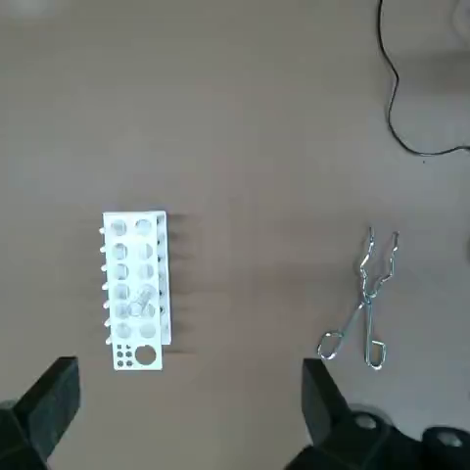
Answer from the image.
Along its longest axis, how long is the white plastic tube rack?
[A] 3.9 cm
[B] 6.9 cm
[C] 12.5 cm
[D] 22.4 cm
-> [D] 22.4 cm
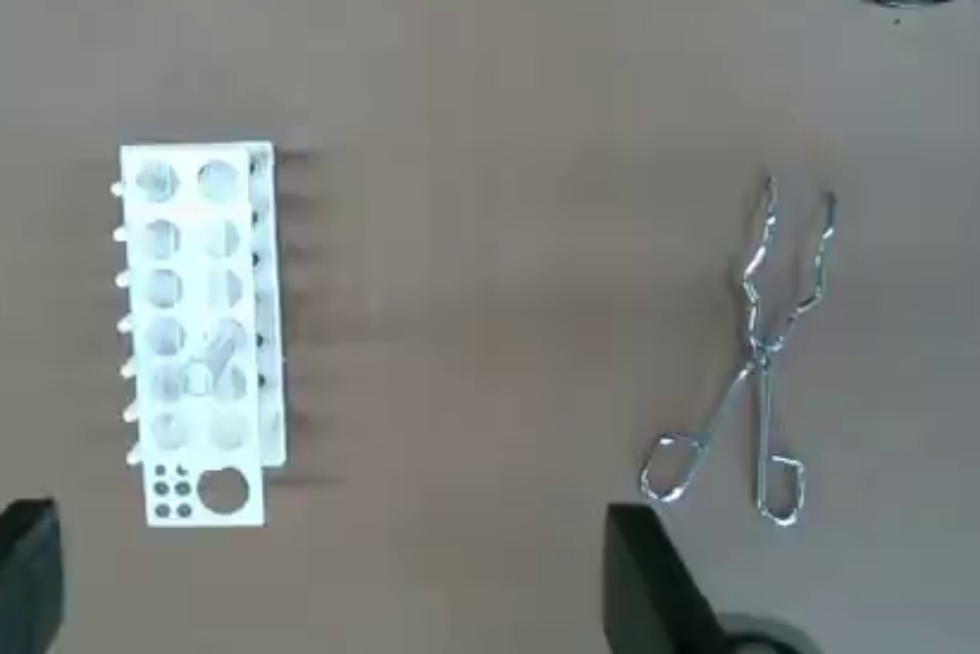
Along its longest axis, how long is the test tube rack?
[A] 12.7 cm
[B] 22.4 cm
-> [B] 22.4 cm
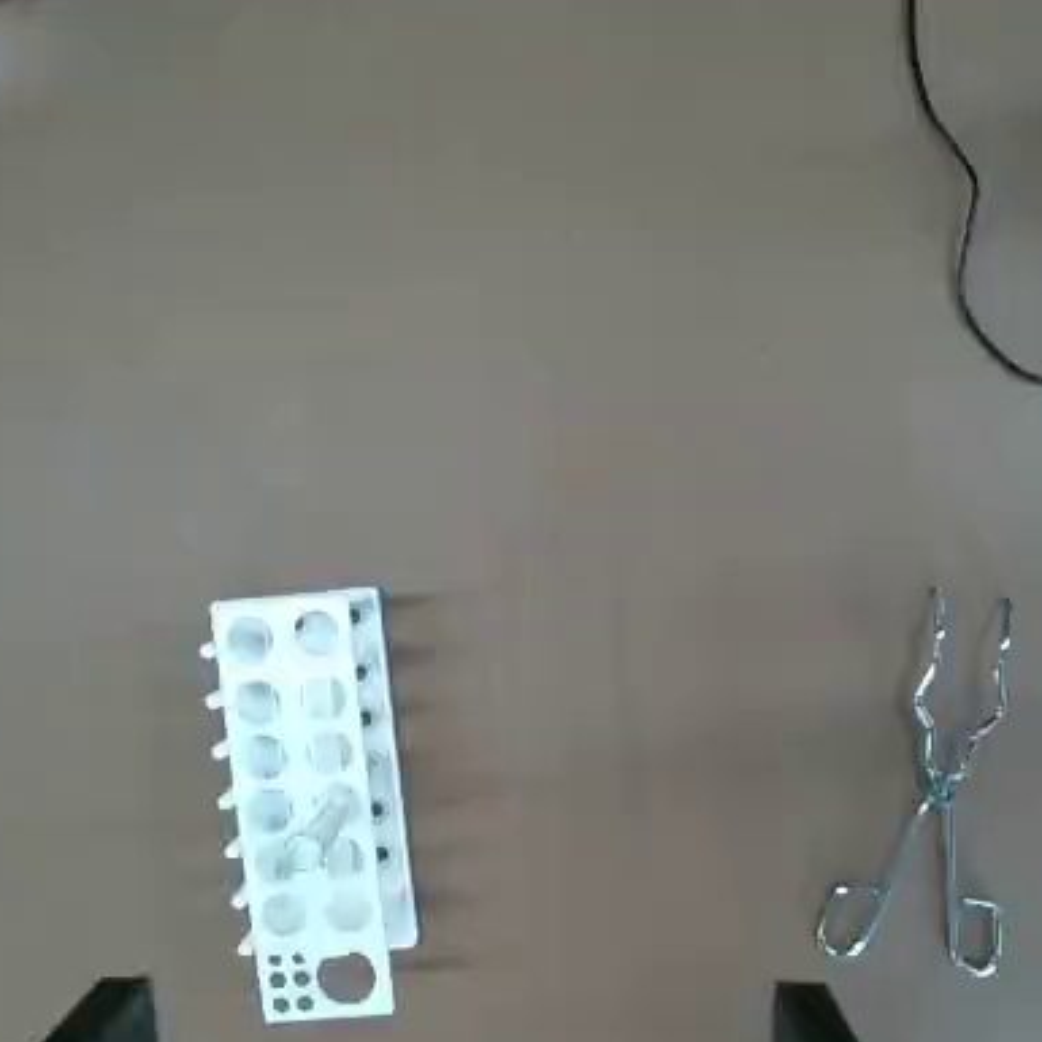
Along its longest axis, how long is the rack?
[A] 5.8 cm
[B] 9.1 cm
[C] 14.3 cm
[D] 22.4 cm
-> [D] 22.4 cm
